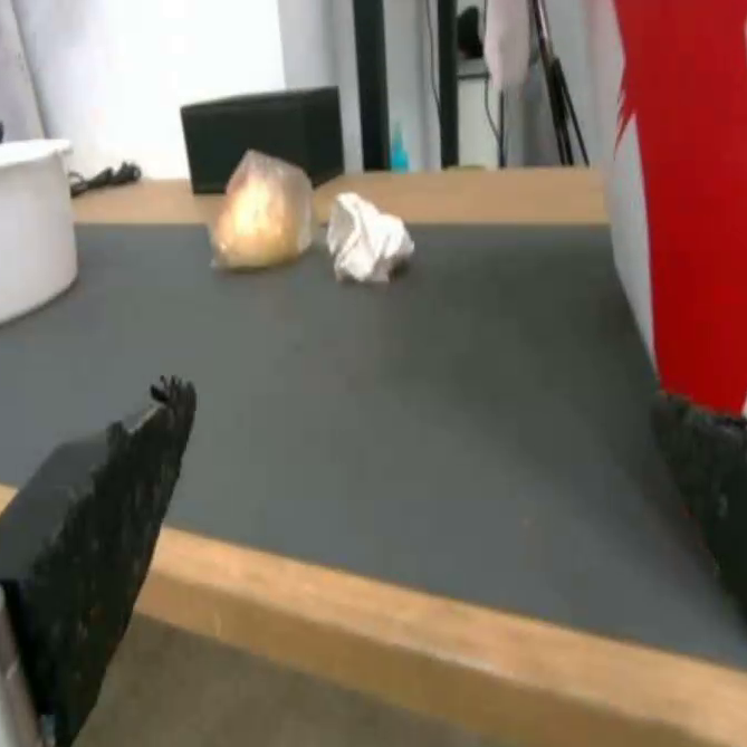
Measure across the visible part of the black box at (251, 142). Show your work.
True span ≈ 22.4 cm
Edges: (186, 149), (341, 134)
Apparent span = sqrt((341 - 186)^2 + (149 - 134)^2) = 156 px
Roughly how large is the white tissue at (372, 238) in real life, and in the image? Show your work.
True span ≈ 7.1 cm
Edges: (327, 232), (413, 245)
Apparent span = sqrt((413 - 327)^2 + (245 - 232)^2) = 87 px
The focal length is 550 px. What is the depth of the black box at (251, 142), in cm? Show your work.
Distance = focal length * true span / apparent span = 550 * 22.4 / 156 = 79.0 cm
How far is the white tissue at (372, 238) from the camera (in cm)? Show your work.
Distance = focal length * true span / apparent span = 550 * 7.1 / 87 = 44.9 cm
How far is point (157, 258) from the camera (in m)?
0.55
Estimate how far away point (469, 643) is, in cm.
17.6
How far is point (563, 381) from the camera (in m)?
0.29
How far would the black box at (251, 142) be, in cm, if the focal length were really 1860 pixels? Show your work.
Distance = focal length * true span / apparent span = 1860 * 22.4 / 156 = 267.1 cm
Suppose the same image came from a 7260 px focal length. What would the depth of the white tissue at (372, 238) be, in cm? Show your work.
Distance = focal length * true span / apparent span = 7260 * 7.1 / 87 = 592.5 cm
